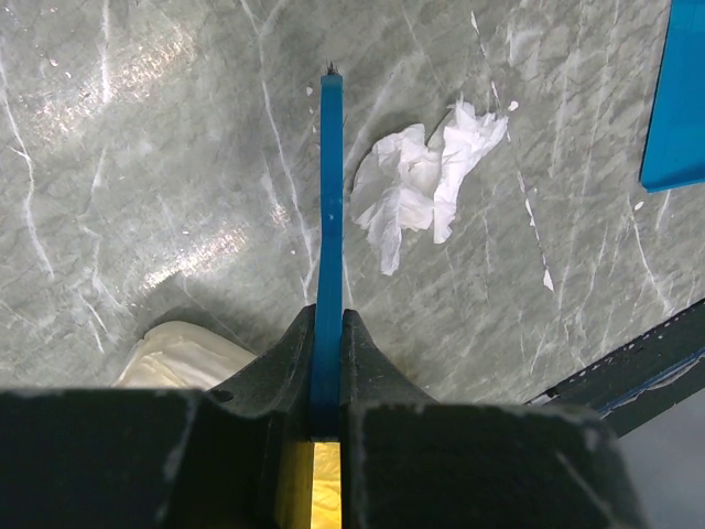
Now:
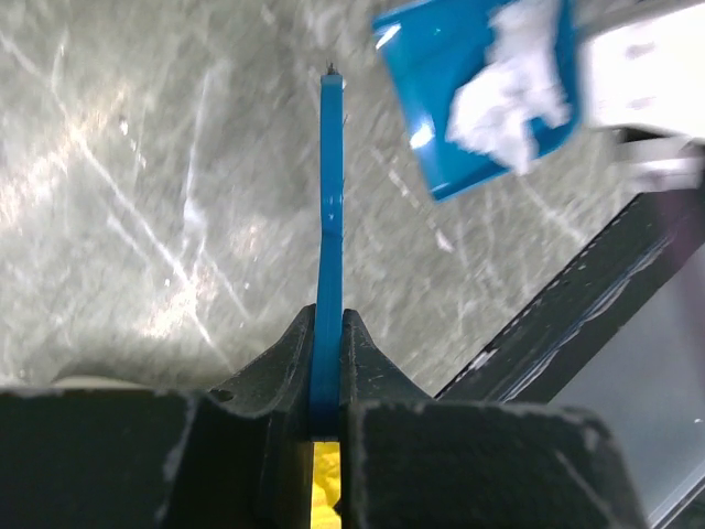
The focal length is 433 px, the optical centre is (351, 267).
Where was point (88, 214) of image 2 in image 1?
[246, 167]
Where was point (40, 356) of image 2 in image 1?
[154, 292]
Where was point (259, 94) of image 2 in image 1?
[439, 93]
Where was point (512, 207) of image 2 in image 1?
[619, 263]
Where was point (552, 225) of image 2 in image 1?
[648, 289]
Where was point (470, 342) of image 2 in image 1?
[537, 381]
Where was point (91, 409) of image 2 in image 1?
on the gripper
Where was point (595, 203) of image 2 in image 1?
[693, 279]
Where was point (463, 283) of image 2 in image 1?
[550, 324]
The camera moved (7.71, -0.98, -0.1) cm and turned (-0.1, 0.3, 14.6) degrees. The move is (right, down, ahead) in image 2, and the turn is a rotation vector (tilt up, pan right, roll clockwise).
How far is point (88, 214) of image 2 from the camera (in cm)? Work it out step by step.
In image 1: (246, 167)
Lens distortion: small
With the camera's turn undone = (246, 167) rotated by (0.1, -0.3, -14.6) degrees = (222, 196)
Disparity in x = 222 - 88 = 134 px
Pixels from centre = 222 - 351 = -129 px
Depth = (focal length * move right - pixels from centre * move ahead) / disparity = (433 * 7.71 - (-129) * (-0.1)) / 134 = (3338.43 - 12.9) / 134 = 3325.53 / 134 = 24.8 cm
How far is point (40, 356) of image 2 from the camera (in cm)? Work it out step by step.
In image 1: (154, 292)
Lens distortion: small
With the camera's turn undone = (154, 292) rotated by (0.1, -0.3, -14.6) degrees = (164, 341)
Disparity in x = 164 - 40 = 124 px
Pixels from centre = 164 - 351 = -187 px
Depth = (focal length * move right - pixels from centre * move ahead) / disparity = (433 * 7.71 - (-187) * (-0.1)) / 124 = (3338.43 - 18.7) / 124 = 3319.73 / 124 = 26.8 cm
